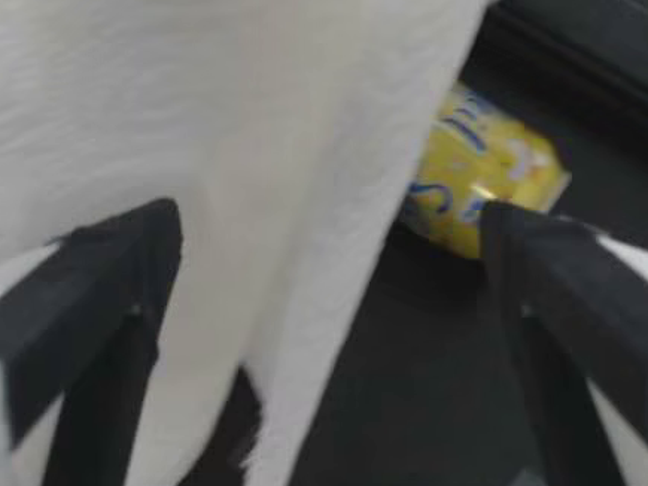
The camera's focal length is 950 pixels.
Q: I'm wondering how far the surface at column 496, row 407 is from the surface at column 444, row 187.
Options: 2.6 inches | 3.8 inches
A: 3.8 inches
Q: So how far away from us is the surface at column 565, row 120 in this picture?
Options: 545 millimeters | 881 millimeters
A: 545 millimeters
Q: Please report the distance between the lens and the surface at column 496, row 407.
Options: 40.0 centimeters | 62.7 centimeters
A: 40.0 centimeters
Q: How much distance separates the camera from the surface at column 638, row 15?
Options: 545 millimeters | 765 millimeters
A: 545 millimeters
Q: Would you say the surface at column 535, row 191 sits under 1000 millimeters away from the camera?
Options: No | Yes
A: Yes
